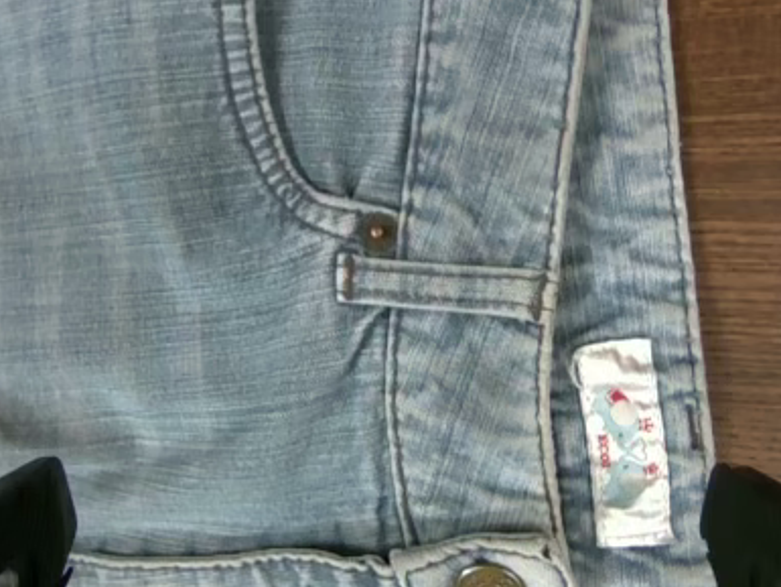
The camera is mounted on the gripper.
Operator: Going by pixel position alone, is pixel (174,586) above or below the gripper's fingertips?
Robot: below
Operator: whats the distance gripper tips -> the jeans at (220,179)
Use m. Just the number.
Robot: 0.122
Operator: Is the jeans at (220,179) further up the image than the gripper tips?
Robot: yes
